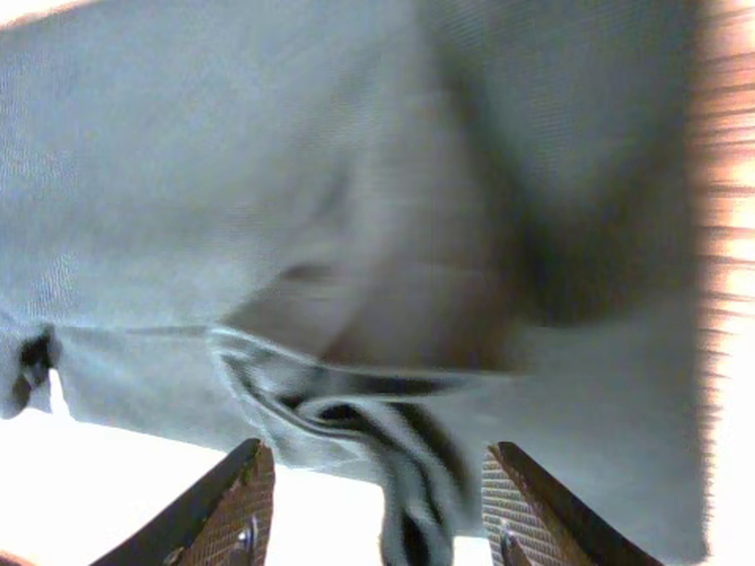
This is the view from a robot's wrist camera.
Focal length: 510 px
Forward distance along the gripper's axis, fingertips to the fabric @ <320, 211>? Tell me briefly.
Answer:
2.9 inches from the fingertips.
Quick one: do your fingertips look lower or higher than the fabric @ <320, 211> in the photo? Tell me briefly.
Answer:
In the photo, the fingertips appear lower than the fabric @ <320, 211>.
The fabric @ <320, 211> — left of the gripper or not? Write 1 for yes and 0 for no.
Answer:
1
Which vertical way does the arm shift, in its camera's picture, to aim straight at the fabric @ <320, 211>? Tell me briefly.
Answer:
Move the hand up.
